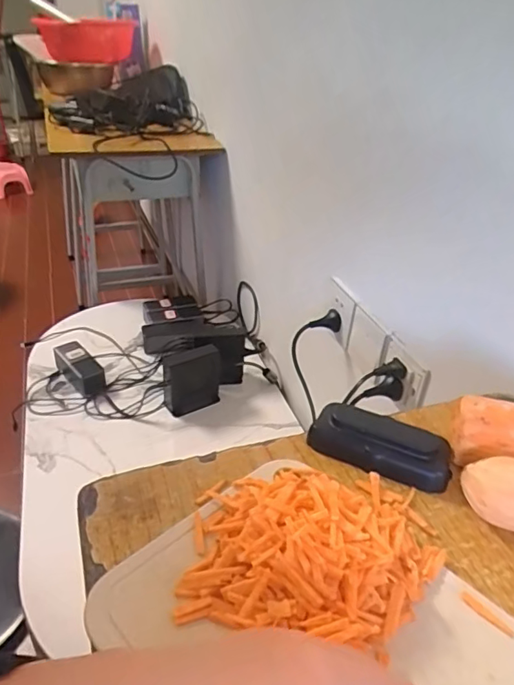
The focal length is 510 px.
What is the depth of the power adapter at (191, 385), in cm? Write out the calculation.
Edge pixels: (191, 349), (191, 413)
Actual size ≈ 10.6 cm
Size in pixels = 413 - 349 = 64 px
Distance = focal length · actual size / size in pixels = 510 · 10.6 / 64 = 84.5 cm
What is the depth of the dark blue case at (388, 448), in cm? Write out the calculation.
Edge pixels: (312, 424), (452, 474)
Actual size ≈ 10.7 cm
Size in pixels = √((452 - 312)² + (474 - 424)²) = 149 px
Distance = focal length · actual size / size in pixels = 510 · 10.7 / 149 = 36.6 cm
